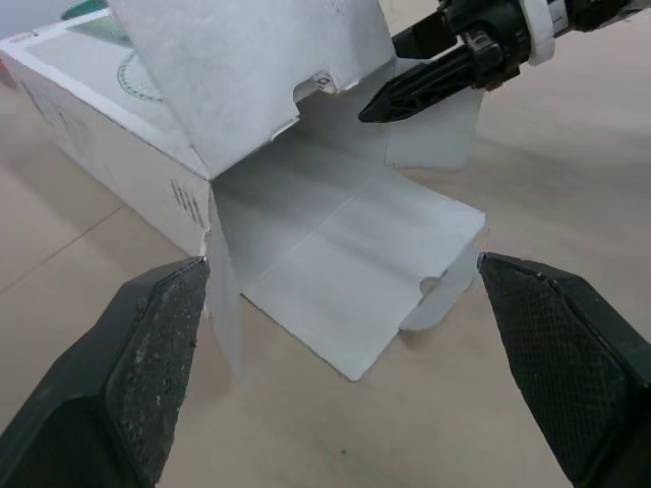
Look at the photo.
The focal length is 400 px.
Measured from the camera, point (x=438, y=375) is 188 mm away.
The image puts point (x=557, y=237) at a depth of 242 mm.
The distance from the camera to point (x=165, y=399) comes out to 70 mm.
The distance from the camera to point (x=352, y=69) comes out to 199 mm.
